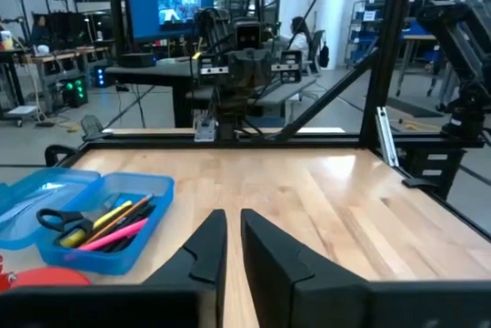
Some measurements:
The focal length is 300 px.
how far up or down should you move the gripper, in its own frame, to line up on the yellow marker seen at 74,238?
184 millimetres down
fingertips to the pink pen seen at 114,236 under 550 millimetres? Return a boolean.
True
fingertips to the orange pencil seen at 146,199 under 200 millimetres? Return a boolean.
False
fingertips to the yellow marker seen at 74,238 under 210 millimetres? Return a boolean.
False
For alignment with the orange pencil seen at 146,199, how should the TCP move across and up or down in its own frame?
107 millimetres to the left, then 168 millimetres down
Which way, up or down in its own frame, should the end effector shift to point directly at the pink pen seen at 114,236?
Down
